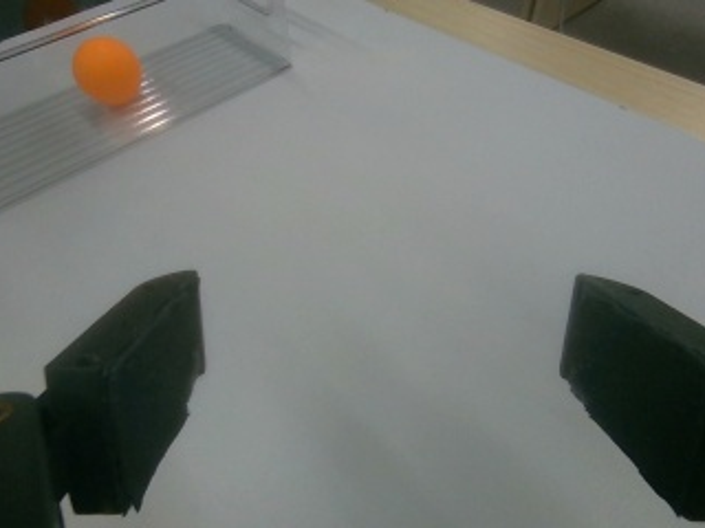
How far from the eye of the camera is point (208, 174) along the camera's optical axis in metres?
0.271

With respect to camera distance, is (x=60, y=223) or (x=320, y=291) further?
(x=60, y=223)

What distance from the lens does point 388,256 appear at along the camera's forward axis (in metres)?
0.231

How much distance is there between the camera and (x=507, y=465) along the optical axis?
0.561 ft

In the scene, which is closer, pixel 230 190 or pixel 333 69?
pixel 230 190

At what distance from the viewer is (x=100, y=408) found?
5.2 cm

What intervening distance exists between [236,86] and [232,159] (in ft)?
0.239

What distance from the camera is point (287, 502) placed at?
0.165 m

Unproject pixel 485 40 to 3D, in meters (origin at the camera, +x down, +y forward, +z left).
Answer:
(-0.185, 0.396, -0.110)

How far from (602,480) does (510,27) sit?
0.373 metres

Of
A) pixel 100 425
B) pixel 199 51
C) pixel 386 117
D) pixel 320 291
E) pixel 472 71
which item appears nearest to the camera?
pixel 100 425

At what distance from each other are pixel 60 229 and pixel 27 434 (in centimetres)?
24.0

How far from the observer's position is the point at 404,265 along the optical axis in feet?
0.748

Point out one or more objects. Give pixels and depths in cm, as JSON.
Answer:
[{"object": "tray", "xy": [5, 155], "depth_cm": 28.6}, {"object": "ball", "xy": [106, 69], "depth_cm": 28.7}]

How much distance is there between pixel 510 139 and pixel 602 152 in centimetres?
5.1

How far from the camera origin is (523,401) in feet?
0.609

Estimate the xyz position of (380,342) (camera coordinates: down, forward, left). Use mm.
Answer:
(33, 203, -11)

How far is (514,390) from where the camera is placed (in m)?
0.188
